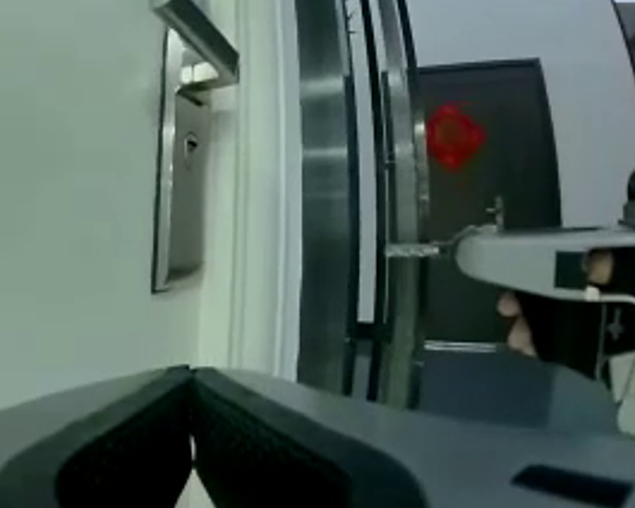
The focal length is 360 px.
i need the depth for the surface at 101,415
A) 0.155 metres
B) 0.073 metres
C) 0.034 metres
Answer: B
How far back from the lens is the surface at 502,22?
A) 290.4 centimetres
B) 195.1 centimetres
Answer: A
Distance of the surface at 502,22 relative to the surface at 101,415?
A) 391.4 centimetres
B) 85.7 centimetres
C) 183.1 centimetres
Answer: A
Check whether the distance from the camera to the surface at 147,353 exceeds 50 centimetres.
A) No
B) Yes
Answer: A
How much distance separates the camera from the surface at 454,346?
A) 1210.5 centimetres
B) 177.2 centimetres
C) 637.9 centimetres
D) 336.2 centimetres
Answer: D
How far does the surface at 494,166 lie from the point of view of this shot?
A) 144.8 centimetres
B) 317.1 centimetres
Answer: B
